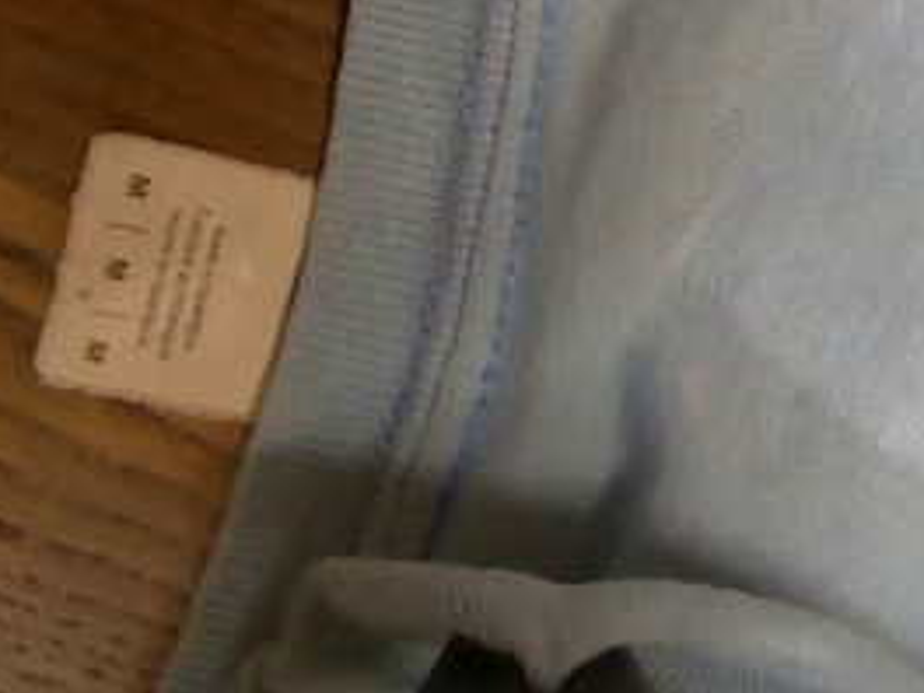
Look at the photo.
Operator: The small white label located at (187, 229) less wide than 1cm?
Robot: No
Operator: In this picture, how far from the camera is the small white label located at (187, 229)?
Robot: That's 11.7cm.
